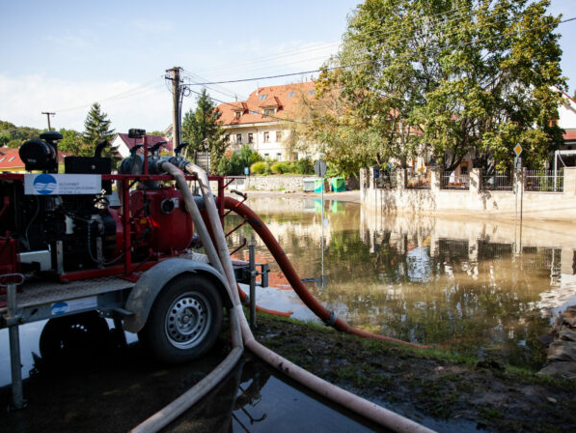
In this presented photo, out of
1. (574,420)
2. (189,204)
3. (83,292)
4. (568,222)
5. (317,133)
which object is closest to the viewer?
(574,420)

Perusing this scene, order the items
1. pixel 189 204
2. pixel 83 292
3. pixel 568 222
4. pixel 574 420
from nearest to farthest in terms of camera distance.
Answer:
1. pixel 574 420
2. pixel 83 292
3. pixel 189 204
4. pixel 568 222

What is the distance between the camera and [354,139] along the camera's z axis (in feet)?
92.1

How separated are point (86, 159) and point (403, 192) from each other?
26889 mm

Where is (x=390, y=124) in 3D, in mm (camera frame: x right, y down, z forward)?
(6348, -5717, 28316)

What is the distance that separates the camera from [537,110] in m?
23.9

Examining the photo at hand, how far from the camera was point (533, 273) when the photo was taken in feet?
38.7

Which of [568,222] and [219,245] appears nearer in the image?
[219,245]

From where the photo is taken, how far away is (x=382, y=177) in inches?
1251

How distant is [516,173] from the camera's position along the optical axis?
79.0ft

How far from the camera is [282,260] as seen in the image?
711cm

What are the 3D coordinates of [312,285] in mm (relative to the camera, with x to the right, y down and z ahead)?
(567, 1620, 10729)

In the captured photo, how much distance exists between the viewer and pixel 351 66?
90.6ft

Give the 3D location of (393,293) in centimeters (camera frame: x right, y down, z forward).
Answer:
(230, 167, 996)

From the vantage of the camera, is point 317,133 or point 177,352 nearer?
point 177,352

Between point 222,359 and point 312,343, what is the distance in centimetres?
118

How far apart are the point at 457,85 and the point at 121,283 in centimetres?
2312

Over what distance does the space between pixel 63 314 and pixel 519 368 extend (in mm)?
5128

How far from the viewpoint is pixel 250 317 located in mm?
6341

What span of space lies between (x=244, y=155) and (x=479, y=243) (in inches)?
1733

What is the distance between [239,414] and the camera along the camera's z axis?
160 inches

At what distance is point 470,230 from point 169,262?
18.0 metres
